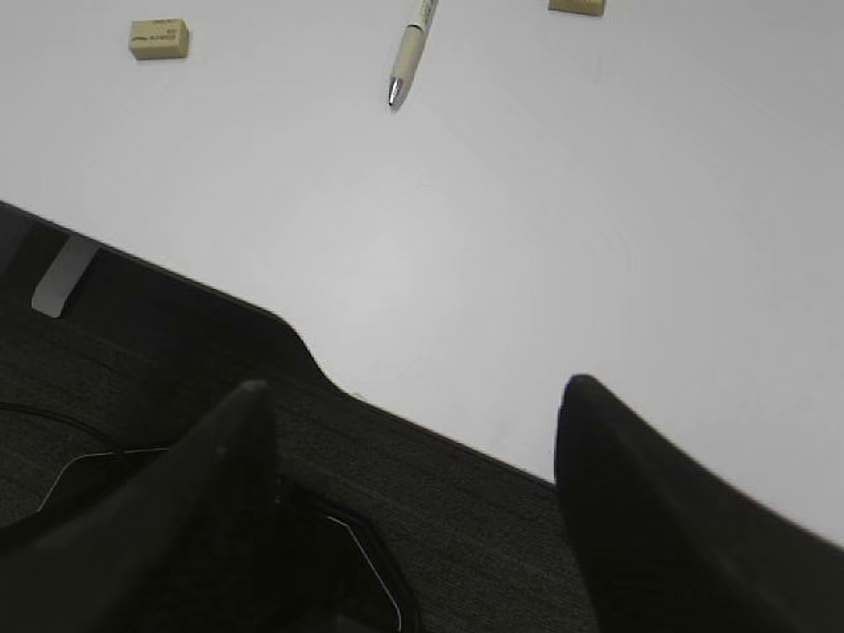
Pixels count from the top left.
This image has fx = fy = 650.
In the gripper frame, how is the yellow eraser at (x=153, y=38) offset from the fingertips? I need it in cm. left 15.4cm; up 4.9cm; forward 32.8cm
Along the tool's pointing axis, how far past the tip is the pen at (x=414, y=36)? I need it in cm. 31.7cm
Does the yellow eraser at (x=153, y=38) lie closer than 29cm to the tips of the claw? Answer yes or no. no
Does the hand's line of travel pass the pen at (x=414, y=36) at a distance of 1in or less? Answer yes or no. no
